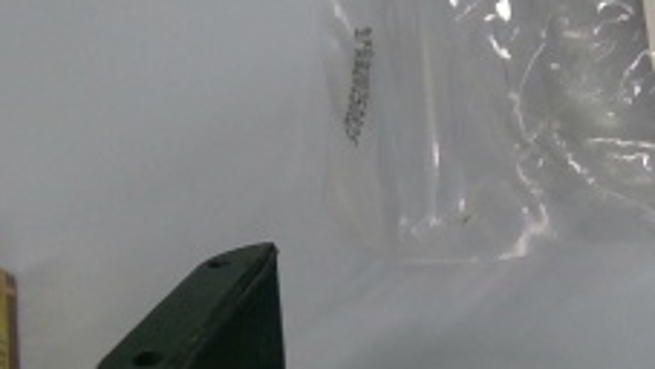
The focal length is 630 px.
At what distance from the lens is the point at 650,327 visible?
12.8 cm

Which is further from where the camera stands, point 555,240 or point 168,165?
point 168,165

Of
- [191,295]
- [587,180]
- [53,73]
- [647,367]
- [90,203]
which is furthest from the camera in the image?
[53,73]

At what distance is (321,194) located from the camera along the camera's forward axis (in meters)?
0.161

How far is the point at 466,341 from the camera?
135 millimetres

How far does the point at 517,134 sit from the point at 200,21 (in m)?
0.099

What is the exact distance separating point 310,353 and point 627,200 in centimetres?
8.4

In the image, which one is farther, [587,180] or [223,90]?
[223,90]

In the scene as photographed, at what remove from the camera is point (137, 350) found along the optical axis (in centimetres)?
7.0

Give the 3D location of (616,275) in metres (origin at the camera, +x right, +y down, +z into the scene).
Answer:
(0.066, 0.021, 0.135)

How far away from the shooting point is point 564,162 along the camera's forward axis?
0.499 feet

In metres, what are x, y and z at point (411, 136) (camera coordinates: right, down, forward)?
(0.022, -0.012, 0.164)

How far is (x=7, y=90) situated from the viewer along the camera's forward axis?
0.196 m

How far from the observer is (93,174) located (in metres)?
0.176

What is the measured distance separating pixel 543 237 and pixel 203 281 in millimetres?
88

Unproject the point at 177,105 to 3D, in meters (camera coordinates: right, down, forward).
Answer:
(-0.040, -0.021, 0.183)

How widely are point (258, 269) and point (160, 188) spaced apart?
86 mm

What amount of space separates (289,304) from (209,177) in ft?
0.139

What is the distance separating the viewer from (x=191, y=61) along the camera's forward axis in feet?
0.623

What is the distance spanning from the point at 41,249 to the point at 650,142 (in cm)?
15.5

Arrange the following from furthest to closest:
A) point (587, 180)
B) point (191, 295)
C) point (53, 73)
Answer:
point (53, 73) → point (587, 180) → point (191, 295)

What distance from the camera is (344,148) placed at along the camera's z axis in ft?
0.545

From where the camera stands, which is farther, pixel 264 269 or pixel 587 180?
pixel 587 180
